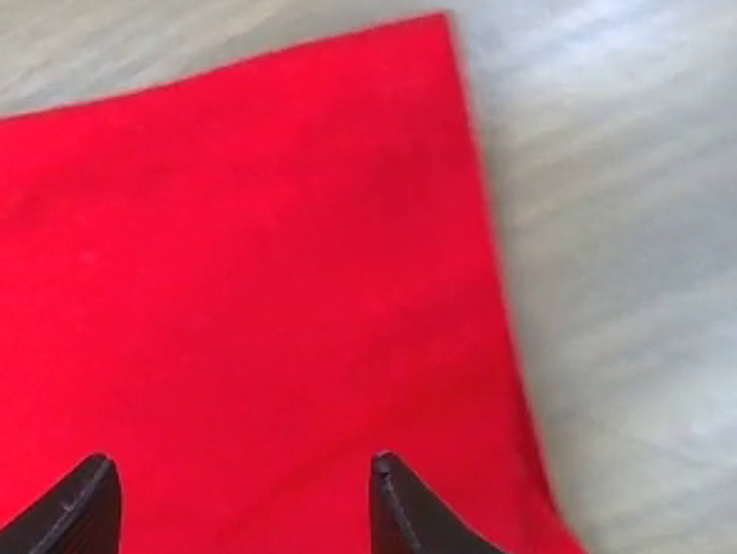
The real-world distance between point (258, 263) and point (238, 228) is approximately 0.4 inches.
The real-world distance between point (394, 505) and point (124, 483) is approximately 5.8 inches.
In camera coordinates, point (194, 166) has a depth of 9.2 inches.
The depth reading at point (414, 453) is 9.3 inches.
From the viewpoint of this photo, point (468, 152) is 8.8 inches away.
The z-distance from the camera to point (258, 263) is 9.2 inches.
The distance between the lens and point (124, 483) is 9.8 inches.
